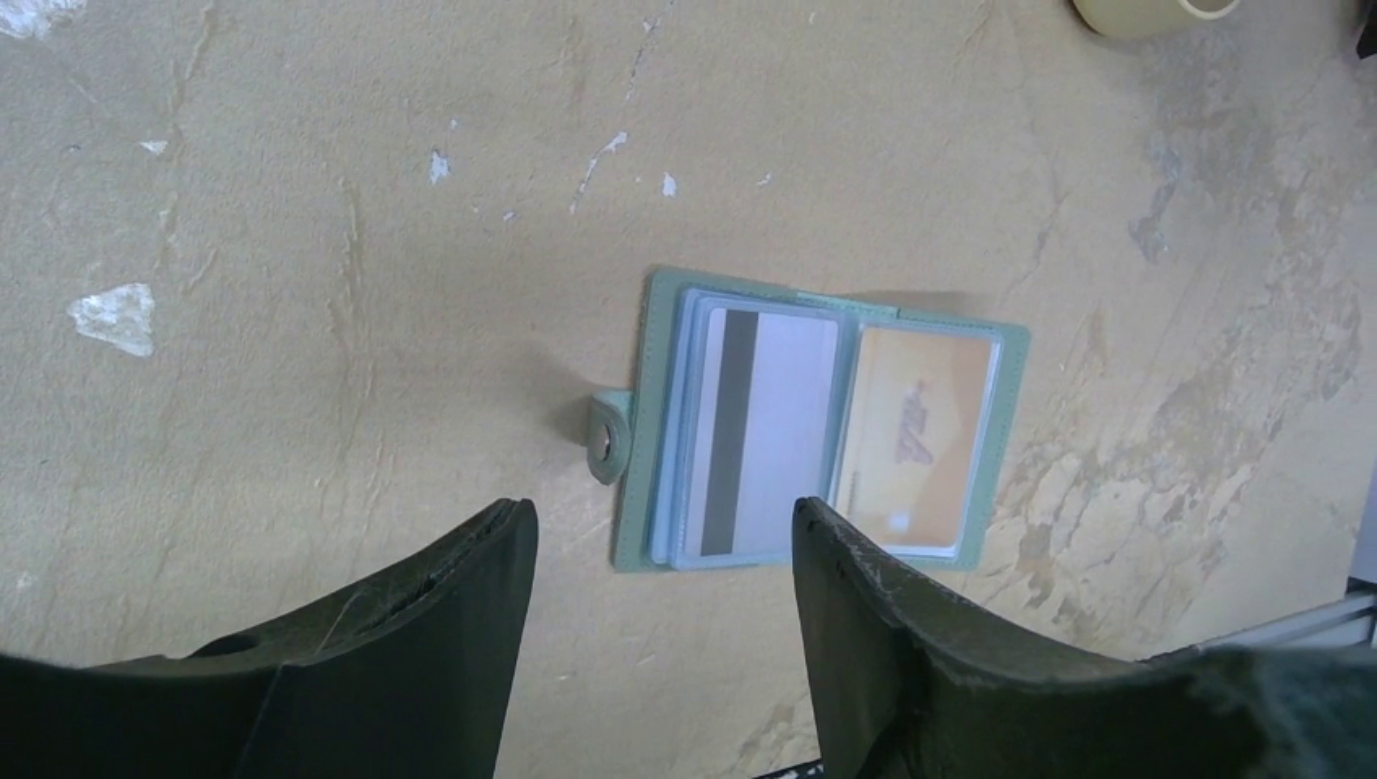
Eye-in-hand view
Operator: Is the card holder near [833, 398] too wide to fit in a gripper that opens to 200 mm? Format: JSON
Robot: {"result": false}
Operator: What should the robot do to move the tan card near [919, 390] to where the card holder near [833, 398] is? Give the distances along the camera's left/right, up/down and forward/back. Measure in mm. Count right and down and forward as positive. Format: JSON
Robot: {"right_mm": -35, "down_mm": 3, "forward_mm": -10}
